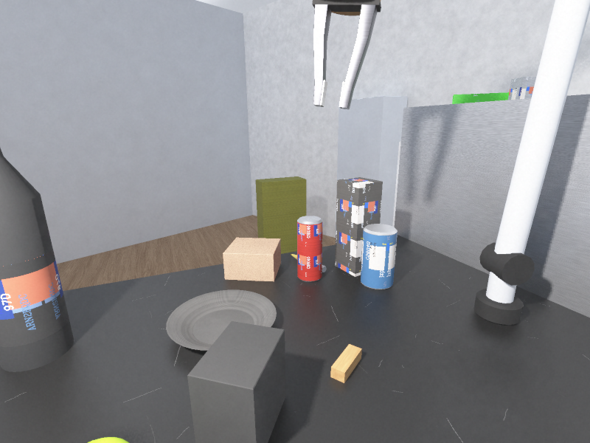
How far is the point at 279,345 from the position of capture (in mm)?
364

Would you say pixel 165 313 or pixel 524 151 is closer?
pixel 524 151

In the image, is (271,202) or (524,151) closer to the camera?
(524,151)

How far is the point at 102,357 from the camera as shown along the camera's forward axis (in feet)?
1.560

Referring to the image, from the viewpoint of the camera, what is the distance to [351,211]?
2.280 feet

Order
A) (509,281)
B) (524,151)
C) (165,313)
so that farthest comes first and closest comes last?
(165,313) → (509,281) → (524,151)

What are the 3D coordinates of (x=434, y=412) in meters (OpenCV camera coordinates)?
(0.161, 0.221, 0.380)

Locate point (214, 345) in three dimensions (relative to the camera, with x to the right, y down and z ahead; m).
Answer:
(-0.086, 0.132, 0.351)

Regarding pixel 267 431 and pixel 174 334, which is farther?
pixel 174 334

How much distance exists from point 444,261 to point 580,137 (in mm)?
362

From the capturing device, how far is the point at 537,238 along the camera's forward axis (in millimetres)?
624

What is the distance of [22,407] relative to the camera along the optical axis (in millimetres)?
392

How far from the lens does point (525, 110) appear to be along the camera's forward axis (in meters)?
0.616

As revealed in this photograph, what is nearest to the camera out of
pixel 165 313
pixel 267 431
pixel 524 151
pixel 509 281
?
pixel 267 431

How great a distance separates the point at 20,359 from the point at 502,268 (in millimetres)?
711

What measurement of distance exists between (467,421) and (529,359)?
171 millimetres

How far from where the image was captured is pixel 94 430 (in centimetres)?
36.2

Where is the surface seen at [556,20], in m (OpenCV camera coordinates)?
(0.351, -0.270, 0.441)

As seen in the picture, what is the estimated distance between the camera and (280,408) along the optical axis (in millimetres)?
384

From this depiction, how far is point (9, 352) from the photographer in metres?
0.441

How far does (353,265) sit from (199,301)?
32.9 centimetres

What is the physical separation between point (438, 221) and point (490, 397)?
506mm

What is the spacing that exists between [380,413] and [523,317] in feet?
1.145
